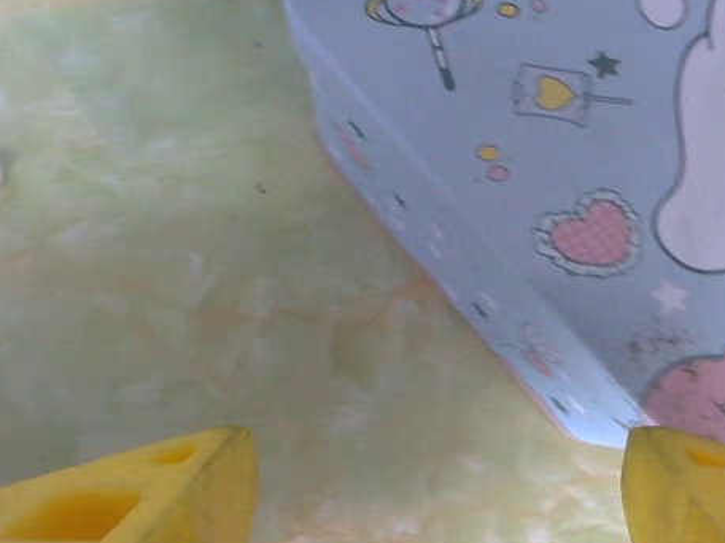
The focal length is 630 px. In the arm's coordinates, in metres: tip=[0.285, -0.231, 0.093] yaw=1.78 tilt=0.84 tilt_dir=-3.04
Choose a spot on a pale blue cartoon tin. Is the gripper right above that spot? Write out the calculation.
Pale blue cartoon tin: at (638, 146)
Spot straight below the gripper: (404, 425)
Error right in the picture ~ 0.037 m
Error up in the picture ~ 0.049 m
Picture right, in the arm's axes = (cos(yaw), sin(yaw)) = (cos(1.78), sin(1.78)) = (-0.208, 0.978)
Picture up, in the arm's axes = (-sin(yaw), cos(yaw)) = (-0.978, -0.208)
Move = error right * picture right + error up * picture up = 0.037 * (-0.208, 0.978) + 0.049 * (-0.978, -0.208) = (-0.056, 0.026) m
New position = tip + move = (0.285, -0.231) + (-0.056, 0.026) = (0.229, -0.205) m
Length of the move = sqrt((-0.056)**2 + 0.026**2) = 0.062 m
Lined up (within 0.02 m)? 0.062 >= 0.02, so no
